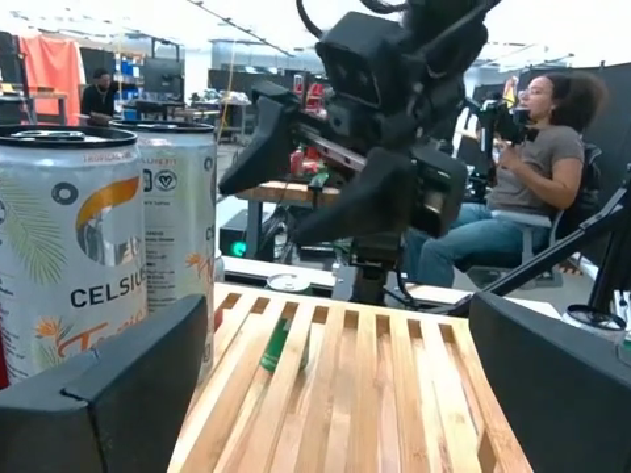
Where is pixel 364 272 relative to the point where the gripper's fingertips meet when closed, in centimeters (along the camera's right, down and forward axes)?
(7.5, 4.1, 60.9)

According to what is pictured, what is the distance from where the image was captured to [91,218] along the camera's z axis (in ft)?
0.495

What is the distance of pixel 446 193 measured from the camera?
0.832 feet

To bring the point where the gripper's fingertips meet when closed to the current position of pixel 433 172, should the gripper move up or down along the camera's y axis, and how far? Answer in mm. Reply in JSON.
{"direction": "up", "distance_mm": 58}

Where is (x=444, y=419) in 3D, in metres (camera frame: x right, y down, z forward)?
(0.079, 0.112, 0.260)

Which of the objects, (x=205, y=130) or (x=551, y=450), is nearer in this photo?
(x=551, y=450)

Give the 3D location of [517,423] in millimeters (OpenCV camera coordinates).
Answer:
(42, 39, 89)

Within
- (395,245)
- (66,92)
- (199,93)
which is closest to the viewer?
(395,245)

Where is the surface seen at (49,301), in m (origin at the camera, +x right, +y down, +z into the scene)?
(-0.098, 0.024, 0.153)

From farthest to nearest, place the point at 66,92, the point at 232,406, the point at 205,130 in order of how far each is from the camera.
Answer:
the point at 66,92 → the point at 232,406 → the point at 205,130

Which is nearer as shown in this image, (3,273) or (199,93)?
(3,273)

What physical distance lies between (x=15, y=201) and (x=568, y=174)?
182.8cm

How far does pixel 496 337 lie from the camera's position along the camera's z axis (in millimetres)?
95

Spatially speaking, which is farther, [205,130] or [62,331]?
[205,130]

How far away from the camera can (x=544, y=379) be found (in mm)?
80

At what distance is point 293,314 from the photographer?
1.240 ft

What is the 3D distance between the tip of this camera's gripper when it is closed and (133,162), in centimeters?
10.6

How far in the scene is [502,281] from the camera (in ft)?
2.307

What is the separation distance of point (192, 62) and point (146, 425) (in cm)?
548.7

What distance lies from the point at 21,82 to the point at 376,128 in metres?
4.521

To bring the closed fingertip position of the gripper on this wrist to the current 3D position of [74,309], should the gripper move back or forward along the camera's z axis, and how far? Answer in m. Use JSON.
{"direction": "forward", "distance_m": 0.047}

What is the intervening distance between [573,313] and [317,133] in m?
0.354

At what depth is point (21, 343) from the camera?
15.8 centimetres

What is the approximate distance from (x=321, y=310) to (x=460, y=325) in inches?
4.95

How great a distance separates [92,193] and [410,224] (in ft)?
0.626

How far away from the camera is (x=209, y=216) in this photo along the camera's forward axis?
232mm

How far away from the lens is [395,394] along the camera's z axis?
0.282 m
